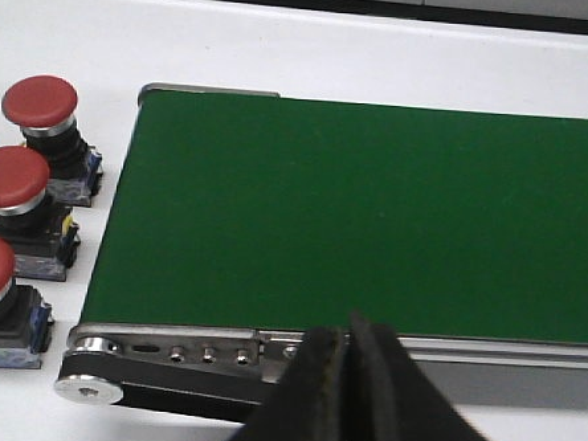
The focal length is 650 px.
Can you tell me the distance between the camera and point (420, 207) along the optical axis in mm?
334

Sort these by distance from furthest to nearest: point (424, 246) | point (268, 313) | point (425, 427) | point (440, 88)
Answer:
point (440, 88), point (424, 246), point (268, 313), point (425, 427)

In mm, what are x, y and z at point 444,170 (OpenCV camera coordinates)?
(82, -28, 350)

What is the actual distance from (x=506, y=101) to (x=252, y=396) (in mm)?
318

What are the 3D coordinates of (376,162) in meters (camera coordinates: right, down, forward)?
(0.045, -0.032, 0.352)

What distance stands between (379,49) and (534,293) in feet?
0.916

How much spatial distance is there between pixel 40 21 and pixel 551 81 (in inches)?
15.75

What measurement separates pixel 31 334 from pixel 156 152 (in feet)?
0.359

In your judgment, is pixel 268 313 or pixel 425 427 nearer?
pixel 425 427

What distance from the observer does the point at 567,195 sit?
13.46 inches

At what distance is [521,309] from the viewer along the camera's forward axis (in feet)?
0.977

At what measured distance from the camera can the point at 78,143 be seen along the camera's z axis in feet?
1.279

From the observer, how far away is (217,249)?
12.35 inches

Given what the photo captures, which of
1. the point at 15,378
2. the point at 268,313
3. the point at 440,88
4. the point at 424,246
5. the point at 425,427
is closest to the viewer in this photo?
the point at 425,427

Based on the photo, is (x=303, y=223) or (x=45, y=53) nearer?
(x=303, y=223)

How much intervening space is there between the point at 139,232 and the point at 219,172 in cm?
5.3

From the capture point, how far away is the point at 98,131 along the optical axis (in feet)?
1.483

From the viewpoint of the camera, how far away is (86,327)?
28.8 centimetres

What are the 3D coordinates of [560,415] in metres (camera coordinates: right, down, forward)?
(0.142, 0.103, 0.337)

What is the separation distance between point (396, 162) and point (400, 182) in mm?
15

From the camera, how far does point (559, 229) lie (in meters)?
0.327

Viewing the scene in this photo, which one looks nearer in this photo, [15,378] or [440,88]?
[15,378]

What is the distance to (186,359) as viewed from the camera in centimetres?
29.3
